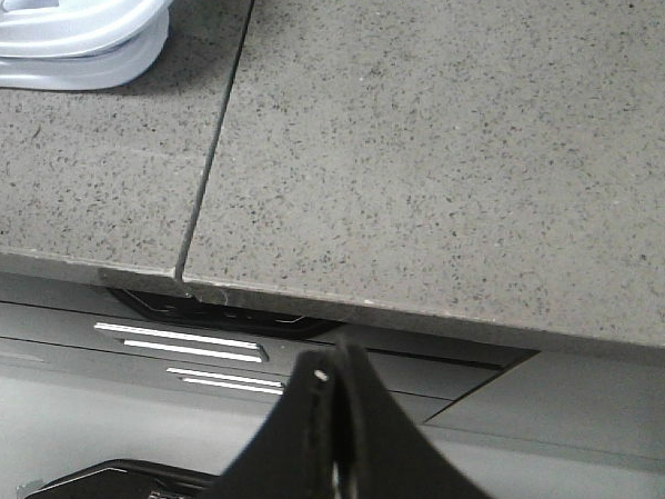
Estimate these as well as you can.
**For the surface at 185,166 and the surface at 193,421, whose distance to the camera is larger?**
The surface at 193,421.

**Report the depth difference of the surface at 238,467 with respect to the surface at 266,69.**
-25.5 cm.

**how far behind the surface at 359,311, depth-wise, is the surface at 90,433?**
77.3 cm.

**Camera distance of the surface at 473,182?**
29.8 cm.

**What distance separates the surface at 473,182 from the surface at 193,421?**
91.5 cm.

